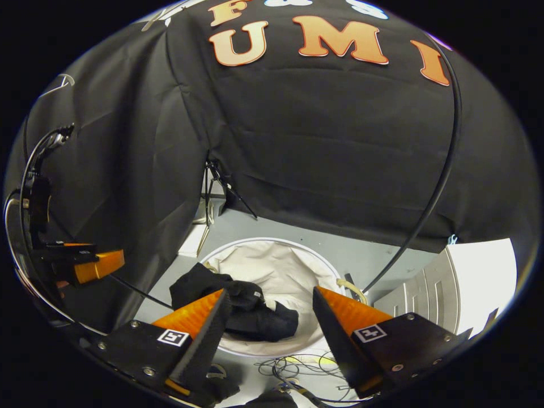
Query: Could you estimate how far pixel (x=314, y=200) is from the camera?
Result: 91.2 centimeters
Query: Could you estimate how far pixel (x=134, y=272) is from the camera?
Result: 80.1 centimeters
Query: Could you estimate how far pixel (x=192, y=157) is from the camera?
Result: 89.6 centimeters
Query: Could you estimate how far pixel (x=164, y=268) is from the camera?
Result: 101.8 centimeters
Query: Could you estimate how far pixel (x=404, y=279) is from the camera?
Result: 71.0 centimeters
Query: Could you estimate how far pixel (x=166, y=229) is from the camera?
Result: 97.4 centimeters
